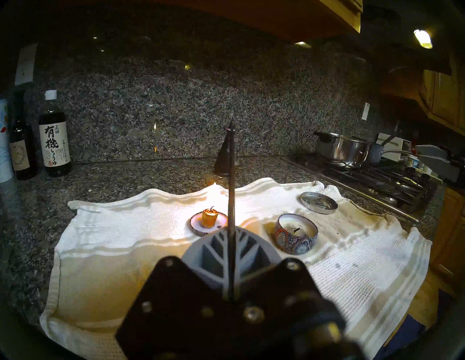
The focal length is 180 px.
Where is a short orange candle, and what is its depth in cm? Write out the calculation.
Location: (210, 214)
Endpoints: (205, 227), (212, 206)
Span in pixels = √((212 − 205)² + (227 − 206)²) = 22 px
Physical span ≈ 3.3 cm
Depth = focal length × physical span / span in pixels = 180 × 3.3 / 22 = 27.0 cm
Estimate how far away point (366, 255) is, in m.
0.24
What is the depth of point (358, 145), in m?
0.58
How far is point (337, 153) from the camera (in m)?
0.61
